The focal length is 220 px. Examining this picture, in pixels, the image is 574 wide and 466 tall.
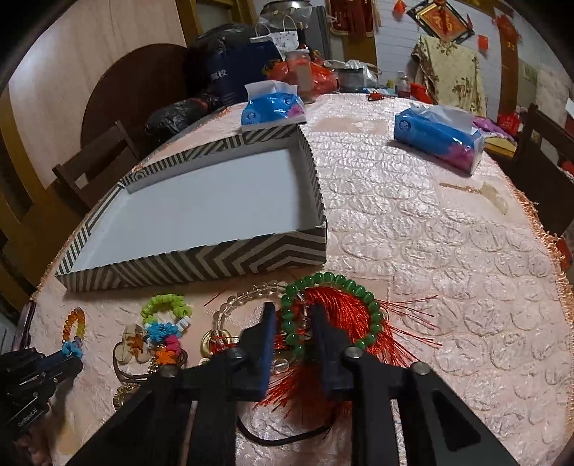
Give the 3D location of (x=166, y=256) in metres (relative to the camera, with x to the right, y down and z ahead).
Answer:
(-0.084, 0.001, 0.137)

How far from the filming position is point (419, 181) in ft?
0.690

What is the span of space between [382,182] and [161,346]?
248mm

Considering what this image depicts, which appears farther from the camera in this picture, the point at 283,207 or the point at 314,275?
the point at 283,207

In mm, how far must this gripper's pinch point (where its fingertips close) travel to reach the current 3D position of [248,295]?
36

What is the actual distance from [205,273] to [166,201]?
17.2 cm

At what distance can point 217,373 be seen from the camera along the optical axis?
6.7 cm

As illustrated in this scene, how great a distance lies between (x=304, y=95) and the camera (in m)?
0.545

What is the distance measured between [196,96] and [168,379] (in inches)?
48.46

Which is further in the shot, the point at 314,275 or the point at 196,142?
the point at 196,142

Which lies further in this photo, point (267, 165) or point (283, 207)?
point (267, 165)

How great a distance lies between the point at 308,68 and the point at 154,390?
725 mm

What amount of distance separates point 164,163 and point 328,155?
25.5 centimetres

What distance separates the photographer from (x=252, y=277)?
0.159 meters

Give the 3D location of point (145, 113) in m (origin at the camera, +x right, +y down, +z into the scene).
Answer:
(-0.747, -0.739, 0.799)

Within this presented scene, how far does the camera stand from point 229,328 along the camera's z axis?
0.443 feet

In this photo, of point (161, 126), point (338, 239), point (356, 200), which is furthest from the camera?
point (161, 126)

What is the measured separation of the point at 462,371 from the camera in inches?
3.44

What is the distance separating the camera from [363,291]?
0.426ft

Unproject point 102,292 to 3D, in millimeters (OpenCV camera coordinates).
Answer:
(-203, 41, 176)

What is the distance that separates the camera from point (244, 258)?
5.66 inches

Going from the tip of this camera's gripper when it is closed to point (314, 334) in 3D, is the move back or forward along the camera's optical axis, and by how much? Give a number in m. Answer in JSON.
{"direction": "back", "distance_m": 0.031}

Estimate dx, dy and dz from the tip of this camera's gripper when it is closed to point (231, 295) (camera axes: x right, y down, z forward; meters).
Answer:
(-0.041, -0.007, 0.023)

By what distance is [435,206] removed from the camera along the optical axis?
0.181 metres

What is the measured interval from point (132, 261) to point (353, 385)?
0.164m

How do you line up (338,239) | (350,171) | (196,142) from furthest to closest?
(196,142) → (350,171) → (338,239)

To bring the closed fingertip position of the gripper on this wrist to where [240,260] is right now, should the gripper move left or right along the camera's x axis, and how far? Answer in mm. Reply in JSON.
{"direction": "left", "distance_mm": 33}
